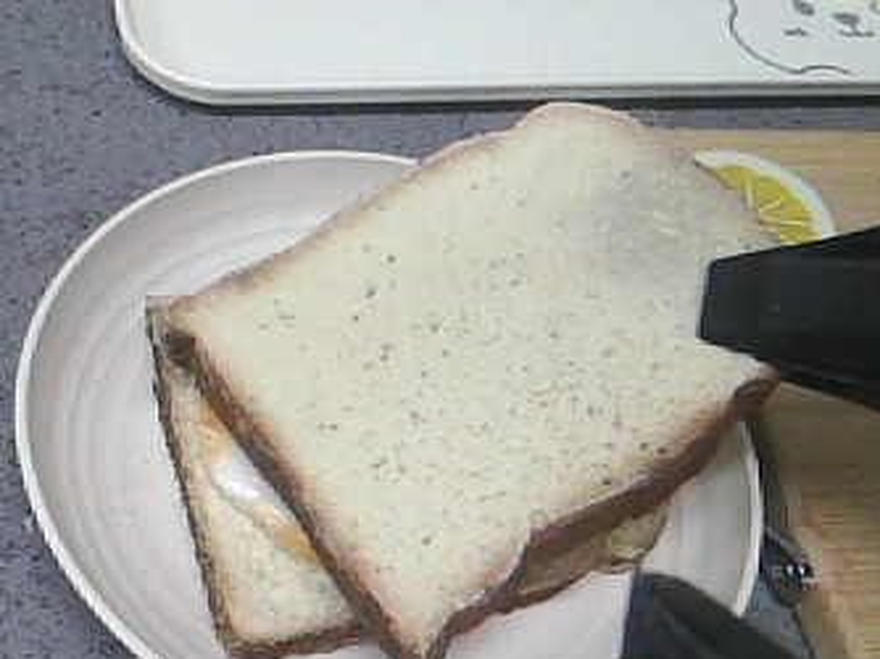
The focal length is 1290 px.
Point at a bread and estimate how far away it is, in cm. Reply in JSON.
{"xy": [470, 380], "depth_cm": 31.7}
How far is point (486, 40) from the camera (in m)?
0.500
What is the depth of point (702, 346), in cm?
31.9
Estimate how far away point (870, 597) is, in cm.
34.1
